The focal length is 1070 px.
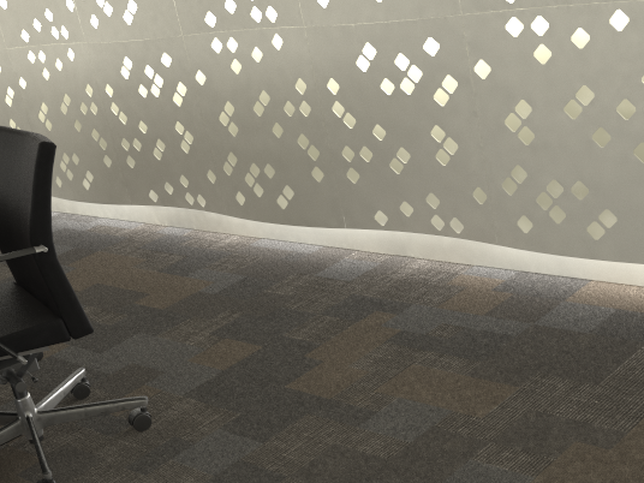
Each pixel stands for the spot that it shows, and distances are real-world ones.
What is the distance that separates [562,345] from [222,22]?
1620mm

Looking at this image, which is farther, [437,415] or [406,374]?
[406,374]

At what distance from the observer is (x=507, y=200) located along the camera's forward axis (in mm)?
2917

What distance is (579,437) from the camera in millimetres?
2166

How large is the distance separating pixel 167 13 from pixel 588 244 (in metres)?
1.69

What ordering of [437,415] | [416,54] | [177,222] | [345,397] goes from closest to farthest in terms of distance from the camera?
[437,415] → [345,397] → [416,54] → [177,222]

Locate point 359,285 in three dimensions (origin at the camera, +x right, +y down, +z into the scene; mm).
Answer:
(115, 133, 3227)

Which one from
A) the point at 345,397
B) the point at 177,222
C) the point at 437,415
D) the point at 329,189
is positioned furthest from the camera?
the point at 177,222

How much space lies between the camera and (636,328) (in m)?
2.58

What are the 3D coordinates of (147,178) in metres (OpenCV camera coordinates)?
(-0.67, -0.24, 4.14)

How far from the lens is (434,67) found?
292cm

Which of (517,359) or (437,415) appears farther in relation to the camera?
(517,359)

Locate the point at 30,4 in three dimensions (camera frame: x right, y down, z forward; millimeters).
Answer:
(-1146, -933, 4250)

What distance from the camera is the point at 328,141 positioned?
3333 millimetres

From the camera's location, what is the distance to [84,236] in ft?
14.3

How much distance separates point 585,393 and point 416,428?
0.38m

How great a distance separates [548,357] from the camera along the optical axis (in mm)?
2530

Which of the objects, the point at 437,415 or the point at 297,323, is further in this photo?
the point at 297,323

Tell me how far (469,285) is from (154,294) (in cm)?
108

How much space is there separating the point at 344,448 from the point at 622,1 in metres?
1.22

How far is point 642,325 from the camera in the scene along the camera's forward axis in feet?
8.50

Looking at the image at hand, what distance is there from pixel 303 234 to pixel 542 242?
1.06m

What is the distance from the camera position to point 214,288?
346 cm
